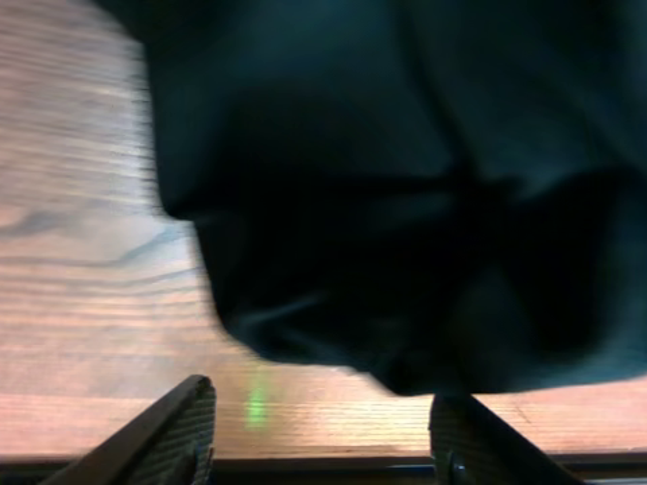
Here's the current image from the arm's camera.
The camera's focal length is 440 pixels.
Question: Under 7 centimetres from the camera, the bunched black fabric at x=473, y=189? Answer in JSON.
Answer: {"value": false}

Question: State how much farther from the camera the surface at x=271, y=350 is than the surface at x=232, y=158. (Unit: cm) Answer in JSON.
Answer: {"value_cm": 5.0}

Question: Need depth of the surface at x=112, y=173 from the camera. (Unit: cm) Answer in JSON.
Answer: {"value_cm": 12.0}

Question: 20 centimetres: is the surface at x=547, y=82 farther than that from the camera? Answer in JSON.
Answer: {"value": false}

